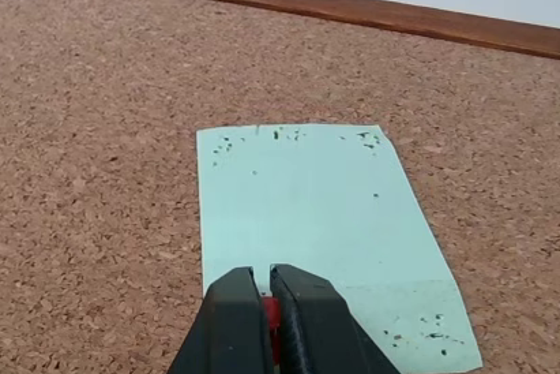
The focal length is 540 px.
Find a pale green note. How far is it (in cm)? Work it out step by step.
Position in the image: (316, 198)
Edges: (203, 256), (436, 245)
Span in the image = sqrt((436 - 203)^2 + (256 - 245)^2) = 233 px
Actual span: about 5.1 cm
Distance = focal length * actual span / span in the image = 540 * 5.1 / 233 = 11.8 cm
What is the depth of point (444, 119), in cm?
14.9
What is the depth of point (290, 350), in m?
0.08
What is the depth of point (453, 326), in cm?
10.2
